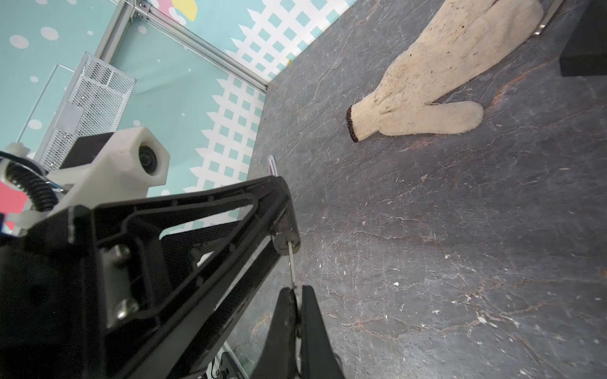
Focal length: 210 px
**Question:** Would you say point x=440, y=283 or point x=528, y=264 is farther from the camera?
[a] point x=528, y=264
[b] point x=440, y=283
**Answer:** [b]

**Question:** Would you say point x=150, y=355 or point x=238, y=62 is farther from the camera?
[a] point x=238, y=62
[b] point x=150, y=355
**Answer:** [a]

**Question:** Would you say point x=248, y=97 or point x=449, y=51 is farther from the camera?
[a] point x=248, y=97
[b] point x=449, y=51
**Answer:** [a]

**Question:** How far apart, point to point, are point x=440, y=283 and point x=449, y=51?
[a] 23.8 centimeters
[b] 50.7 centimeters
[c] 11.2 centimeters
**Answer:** [a]

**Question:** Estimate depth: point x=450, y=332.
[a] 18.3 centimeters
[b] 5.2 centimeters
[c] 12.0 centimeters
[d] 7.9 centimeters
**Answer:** [a]

